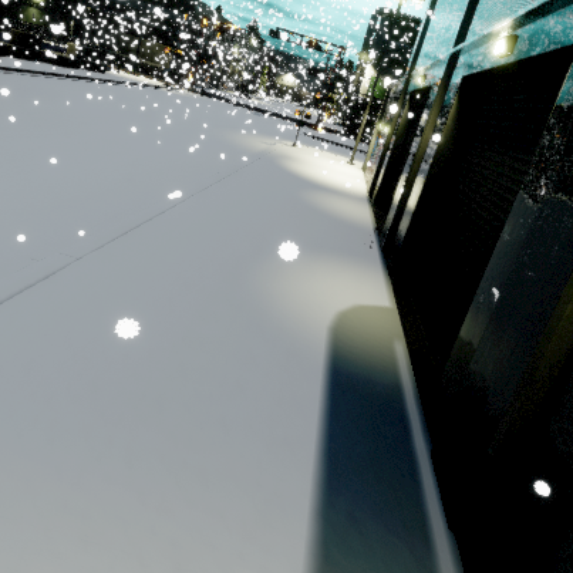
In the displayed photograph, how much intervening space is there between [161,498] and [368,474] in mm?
1872

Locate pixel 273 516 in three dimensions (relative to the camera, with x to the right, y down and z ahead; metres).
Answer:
(-0.09, 1.76, 3.79)

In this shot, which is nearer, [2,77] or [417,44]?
[417,44]

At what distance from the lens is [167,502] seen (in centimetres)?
366

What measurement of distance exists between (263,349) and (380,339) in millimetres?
2024

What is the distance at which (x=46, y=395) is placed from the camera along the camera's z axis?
14.1 ft

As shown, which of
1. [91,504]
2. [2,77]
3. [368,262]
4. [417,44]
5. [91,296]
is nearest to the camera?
[91,504]

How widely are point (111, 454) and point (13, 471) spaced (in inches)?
25.9

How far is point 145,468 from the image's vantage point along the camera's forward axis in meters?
3.88

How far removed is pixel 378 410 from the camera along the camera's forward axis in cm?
536

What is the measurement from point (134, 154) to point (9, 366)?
1206 centimetres

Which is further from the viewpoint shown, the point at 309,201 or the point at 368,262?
the point at 309,201

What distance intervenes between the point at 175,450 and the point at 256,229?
6746 millimetres

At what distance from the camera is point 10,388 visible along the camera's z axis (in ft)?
14.0

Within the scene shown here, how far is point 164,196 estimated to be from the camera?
11.4 m

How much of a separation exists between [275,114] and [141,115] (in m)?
31.4

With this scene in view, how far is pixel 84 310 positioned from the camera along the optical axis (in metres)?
5.64

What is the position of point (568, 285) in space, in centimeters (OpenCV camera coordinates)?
(201, -2, 315)

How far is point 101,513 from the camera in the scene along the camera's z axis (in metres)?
3.46

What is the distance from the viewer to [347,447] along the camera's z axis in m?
4.67

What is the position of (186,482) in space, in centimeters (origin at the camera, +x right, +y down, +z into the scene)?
(-77, 152, 385)

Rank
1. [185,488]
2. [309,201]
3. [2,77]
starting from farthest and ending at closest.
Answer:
1. [2,77]
2. [309,201]
3. [185,488]

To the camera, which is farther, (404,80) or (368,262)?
(404,80)
